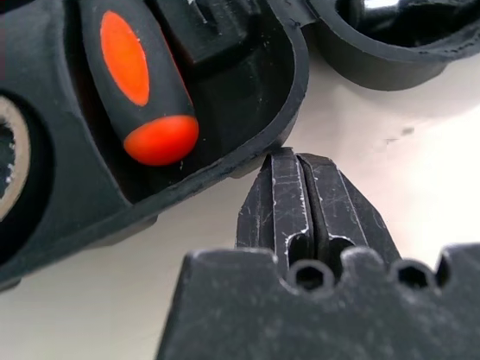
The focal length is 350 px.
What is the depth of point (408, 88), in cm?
12.4
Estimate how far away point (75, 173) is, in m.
0.098
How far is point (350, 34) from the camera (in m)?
0.106
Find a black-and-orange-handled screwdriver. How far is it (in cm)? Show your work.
Pixel: (142, 92)
Opposite edges: (89, 64), (162, 33)
Size in pixels = √((162 − 89)² + (64 − 33)²) = 79 px
Real size ≈ 2.3 cm
Distance from the camera = focal length × real size / size in pixels = 350 × 2.3 / 79 = 10.2 cm
